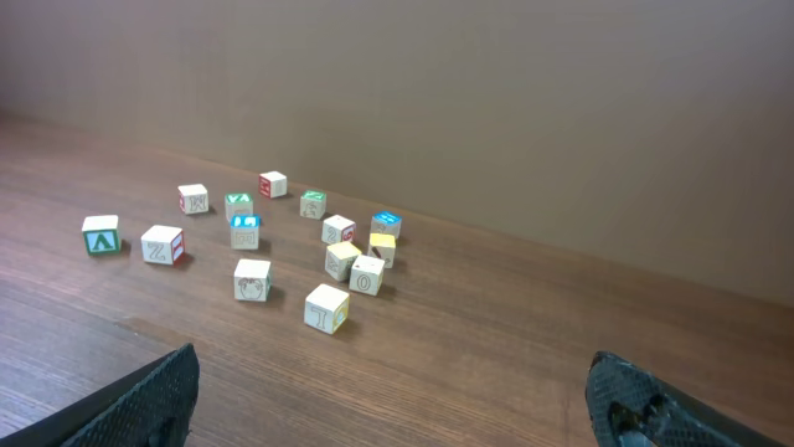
[INFO] left or right the cream oval-marked cube located at column 324, row 314: Left.
[INFO] L/R of the small wooden cube located at column 252, row 272 w.r.t. gripper: Left.
[INFO] TCP to the cream oval-marked cube located at column 324, row 314 along tool axis: 22.0cm.
[INFO] depth at the small wooden cube located at column 252, row 272: 38.5cm.
